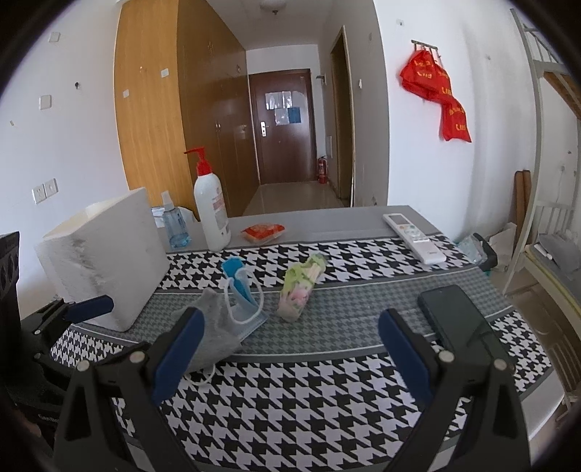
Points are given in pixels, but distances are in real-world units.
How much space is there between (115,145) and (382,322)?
1858 millimetres

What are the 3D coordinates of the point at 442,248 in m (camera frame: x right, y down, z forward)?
(0.286, 0.003, 0.352)

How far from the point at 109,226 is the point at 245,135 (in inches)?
123.18

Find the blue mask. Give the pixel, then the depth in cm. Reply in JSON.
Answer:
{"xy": [242, 294], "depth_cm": 21.3}

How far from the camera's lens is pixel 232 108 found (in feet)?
7.189

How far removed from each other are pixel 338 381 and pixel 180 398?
16.0cm

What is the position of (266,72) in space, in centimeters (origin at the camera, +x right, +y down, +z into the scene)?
(-40.4, -291.9, 284.2)

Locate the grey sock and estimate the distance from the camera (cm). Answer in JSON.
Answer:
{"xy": [214, 334], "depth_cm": 20.1}

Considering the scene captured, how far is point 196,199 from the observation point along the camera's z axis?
366mm

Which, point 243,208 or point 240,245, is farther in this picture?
point 243,208

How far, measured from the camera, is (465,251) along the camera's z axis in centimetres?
123.0

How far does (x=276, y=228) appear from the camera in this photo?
0.426 metres

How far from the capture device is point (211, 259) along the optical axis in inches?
15.65

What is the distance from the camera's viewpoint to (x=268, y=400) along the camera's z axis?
0.169 metres

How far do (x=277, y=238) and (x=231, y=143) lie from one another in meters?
2.226

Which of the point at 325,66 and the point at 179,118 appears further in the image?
the point at 325,66

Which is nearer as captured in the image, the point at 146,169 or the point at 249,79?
the point at 146,169

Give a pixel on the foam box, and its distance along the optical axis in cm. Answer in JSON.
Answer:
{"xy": [105, 258], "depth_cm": 21.1}

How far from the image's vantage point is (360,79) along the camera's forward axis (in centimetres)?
130.3

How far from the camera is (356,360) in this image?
0.199 metres
